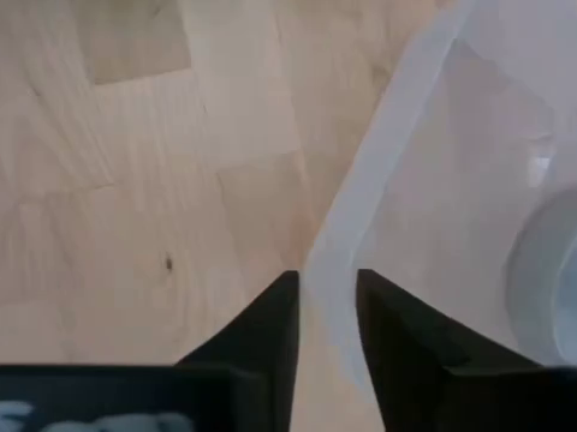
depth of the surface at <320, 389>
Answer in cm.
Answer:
21.9
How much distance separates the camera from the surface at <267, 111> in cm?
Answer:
19.5
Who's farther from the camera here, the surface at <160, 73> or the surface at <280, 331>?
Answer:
surface at <160, 73>
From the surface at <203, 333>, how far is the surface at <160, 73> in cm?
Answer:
12.8
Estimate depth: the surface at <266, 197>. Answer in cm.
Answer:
20.0
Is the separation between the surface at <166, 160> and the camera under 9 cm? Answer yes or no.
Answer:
no
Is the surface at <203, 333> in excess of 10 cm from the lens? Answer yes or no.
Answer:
yes
